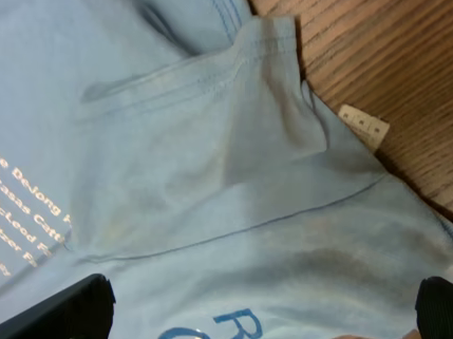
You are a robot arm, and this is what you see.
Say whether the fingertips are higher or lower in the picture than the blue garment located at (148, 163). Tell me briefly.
In the picture, the fingertips appear lower than the blue garment located at (148, 163).
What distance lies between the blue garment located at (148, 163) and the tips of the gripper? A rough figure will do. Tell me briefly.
The blue garment is 0.15 m away.
